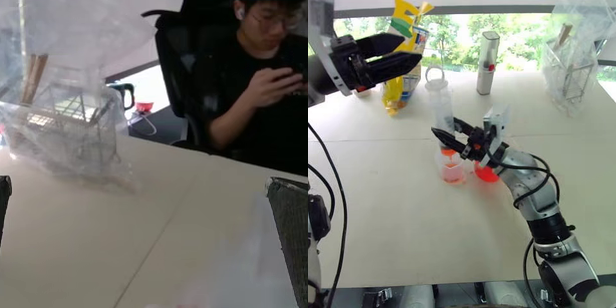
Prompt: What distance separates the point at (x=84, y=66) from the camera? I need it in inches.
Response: 22.6

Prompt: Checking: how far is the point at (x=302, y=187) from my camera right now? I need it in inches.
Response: 3.7

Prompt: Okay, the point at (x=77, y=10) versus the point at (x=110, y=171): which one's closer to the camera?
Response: point at (x=77, y=10)

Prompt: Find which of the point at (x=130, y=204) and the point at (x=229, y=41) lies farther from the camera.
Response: point at (x=229, y=41)

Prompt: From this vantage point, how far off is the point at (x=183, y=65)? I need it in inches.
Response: 50.2

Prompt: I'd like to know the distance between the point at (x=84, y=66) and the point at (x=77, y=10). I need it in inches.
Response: 3.1

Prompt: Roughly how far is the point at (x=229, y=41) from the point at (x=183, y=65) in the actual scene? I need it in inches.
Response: 5.9

